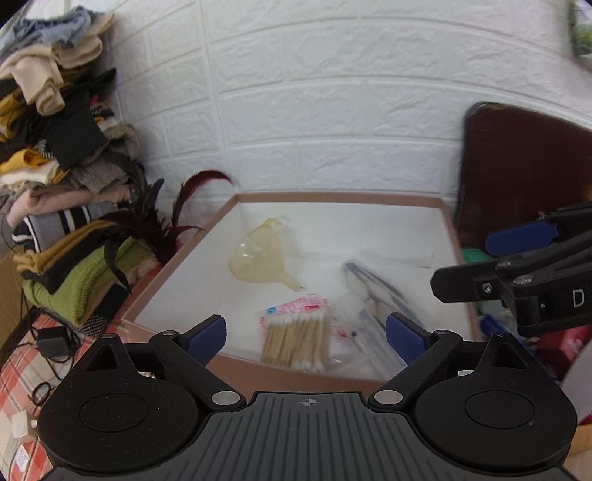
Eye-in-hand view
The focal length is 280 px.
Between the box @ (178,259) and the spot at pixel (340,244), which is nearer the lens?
The nearer one is the box @ (178,259).
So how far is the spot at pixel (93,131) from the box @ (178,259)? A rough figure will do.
roughly 234 mm
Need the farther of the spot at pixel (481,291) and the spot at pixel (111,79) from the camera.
My answer is the spot at pixel (111,79).
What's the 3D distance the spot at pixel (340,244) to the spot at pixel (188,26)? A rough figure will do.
Around 398 mm.
